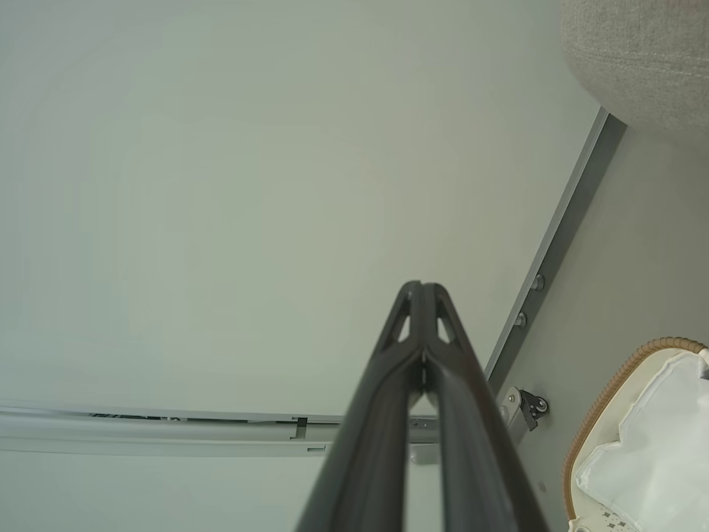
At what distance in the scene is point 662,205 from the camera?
1.667 ft

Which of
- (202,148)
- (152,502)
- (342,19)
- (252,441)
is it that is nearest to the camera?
(342,19)

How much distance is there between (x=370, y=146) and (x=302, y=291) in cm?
29.6

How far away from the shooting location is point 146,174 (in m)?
0.609

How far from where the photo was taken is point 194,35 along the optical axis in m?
0.521

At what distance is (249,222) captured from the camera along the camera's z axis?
2.158 ft

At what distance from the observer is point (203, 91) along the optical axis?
55.5 cm

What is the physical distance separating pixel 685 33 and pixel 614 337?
0.540 metres

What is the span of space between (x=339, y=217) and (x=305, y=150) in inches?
4.84

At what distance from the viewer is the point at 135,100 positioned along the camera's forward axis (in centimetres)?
55.7

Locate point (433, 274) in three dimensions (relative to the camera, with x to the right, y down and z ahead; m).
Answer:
(0.154, 0.018, 0.723)

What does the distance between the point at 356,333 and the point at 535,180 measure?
0.453 m

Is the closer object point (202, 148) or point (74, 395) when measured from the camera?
point (202, 148)

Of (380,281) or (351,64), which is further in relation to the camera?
(380,281)

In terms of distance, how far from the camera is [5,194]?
0.615m

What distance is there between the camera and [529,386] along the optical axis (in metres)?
0.795

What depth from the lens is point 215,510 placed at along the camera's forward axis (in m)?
0.687

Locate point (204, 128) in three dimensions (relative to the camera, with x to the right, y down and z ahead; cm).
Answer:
(-21.6, -20.0, 58.0)

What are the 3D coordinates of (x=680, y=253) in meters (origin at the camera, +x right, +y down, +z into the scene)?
(0.457, -0.018, 0.469)

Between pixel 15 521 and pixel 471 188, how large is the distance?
35.98 inches

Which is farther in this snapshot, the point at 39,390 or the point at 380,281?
the point at 39,390

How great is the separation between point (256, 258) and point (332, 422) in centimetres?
46.1

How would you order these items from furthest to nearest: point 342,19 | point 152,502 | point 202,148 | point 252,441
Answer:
1. point 252,441
2. point 152,502
3. point 202,148
4. point 342,19
